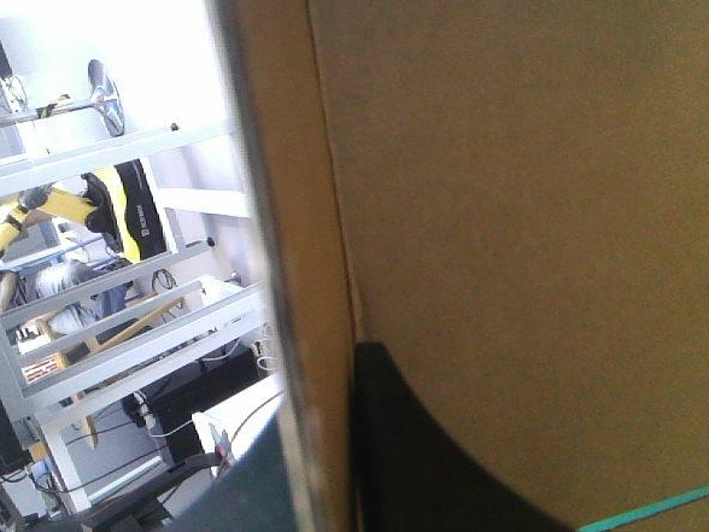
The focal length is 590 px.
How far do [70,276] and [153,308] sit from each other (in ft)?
4.93

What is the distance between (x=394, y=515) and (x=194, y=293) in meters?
3.55

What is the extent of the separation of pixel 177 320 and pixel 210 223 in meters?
1.27

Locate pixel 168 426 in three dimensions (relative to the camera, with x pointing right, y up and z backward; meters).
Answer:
(-0.801, -0.688, -2.608)

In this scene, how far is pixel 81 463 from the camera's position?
246.2 cm

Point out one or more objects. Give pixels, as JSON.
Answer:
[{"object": "box", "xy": [539, 214]}]

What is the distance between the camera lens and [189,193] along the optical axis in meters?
3.22

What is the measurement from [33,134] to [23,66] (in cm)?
68.1

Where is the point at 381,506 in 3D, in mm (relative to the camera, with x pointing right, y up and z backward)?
(3, -27, -69)

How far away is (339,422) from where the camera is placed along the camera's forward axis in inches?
3.90

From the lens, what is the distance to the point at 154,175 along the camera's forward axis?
366.3 cm

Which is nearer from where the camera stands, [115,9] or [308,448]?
[308,448]

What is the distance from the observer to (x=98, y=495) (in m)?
2.34

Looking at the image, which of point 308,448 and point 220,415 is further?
point 220,415

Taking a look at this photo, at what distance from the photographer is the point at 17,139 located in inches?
185.66

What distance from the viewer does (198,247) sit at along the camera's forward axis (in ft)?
11.96

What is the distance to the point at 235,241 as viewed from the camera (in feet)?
10.82

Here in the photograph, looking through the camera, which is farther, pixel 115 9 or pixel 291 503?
pixel 115 9
